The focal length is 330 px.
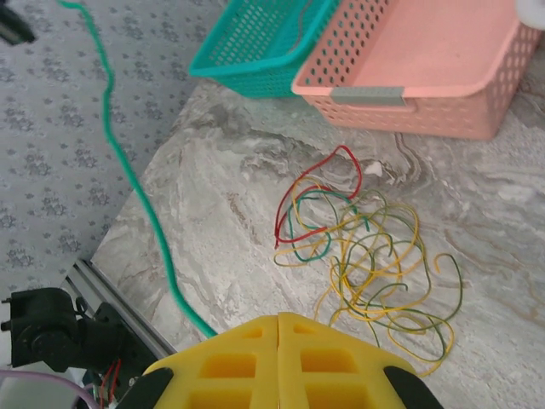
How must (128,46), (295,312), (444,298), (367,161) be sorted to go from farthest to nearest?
(128,46)
(367,161)
(295,312)
(444,298)

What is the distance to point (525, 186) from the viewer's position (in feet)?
0.89

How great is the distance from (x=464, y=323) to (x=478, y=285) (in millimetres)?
31

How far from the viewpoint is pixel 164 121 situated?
2.629 ft

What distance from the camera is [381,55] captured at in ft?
1.44

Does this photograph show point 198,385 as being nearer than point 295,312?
Yes

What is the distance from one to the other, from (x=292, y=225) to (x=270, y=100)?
0.834 ft

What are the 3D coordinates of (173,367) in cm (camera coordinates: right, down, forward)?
(-2.0, 3.2, 6.4)

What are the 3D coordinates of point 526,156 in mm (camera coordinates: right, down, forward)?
(216, -41, 281)

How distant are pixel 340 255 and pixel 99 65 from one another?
2.111 ft

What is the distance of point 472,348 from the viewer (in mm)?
243

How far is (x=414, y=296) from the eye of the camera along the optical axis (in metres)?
0.28

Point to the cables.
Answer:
(366,256)

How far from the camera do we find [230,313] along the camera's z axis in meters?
0.40

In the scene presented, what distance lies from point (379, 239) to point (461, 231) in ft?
0.24

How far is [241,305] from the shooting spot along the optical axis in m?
0.39

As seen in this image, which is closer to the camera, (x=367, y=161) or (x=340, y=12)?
(x=367, y=161)

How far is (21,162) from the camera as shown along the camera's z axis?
2.040 ft
